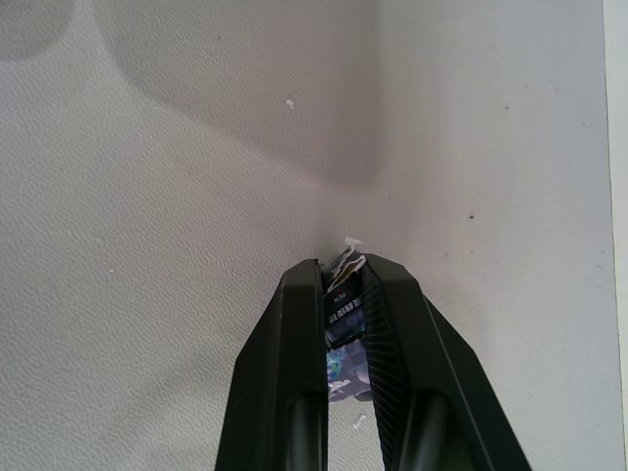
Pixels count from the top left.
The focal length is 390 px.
Need the closer of pixel column 236, row 397 and pixel column 498, row 148 to the camera.
=> pixel column 236, row 397
How far is pixel column 15, row 94 from me, looking through this camera, in cm? Just the number.
=> 8
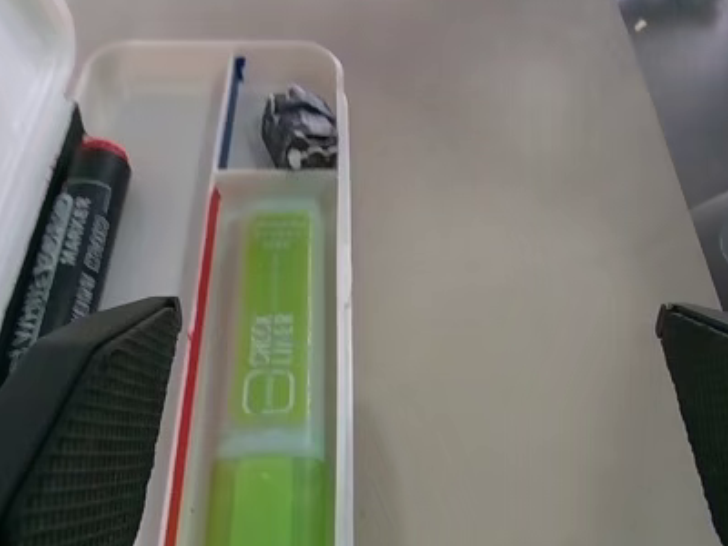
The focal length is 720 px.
Need the closer of pixel column 375, row 466 and pixel column 93, row 97 to the camera.
=> pixel column 375, row 466
How far is pixel column 308, row 333 from me, looking through this camera, in cm? Just the number.
=> 17
